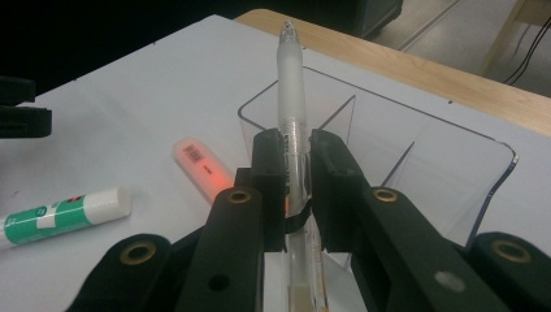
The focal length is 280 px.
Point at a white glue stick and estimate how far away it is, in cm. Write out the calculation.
Location: (90, 209)
Edges: (59, 202), (67, 231)
Span in pixels = √((67 - 59)² + (231 - 202)²) = 30 px
Physical span ≈ 2.3 cm
Distance = focal length · physical span / span in pixels = 280 · 2.3 / 30 = 21.5 cm
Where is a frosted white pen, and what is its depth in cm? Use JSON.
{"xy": [303, 278], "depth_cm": 8.6}
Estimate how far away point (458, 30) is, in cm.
184.8
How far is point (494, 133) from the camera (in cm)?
27.5
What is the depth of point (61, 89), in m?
0.372
